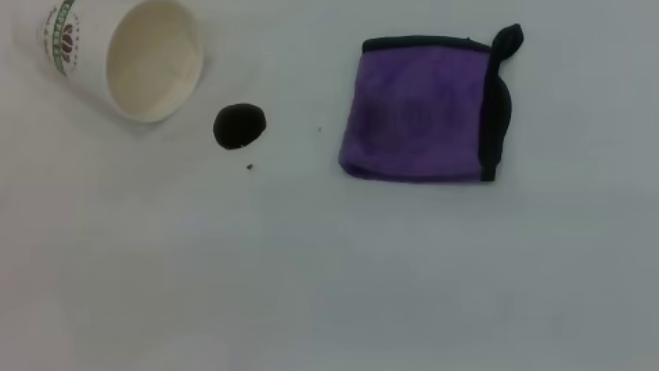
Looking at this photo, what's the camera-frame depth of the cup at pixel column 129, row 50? 59.2 centimetres.
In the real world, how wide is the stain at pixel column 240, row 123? 3.8 centimetres.
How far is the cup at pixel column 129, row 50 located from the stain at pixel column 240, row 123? 9.0 centimetres.
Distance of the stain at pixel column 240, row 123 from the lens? 61.2 centimetres.
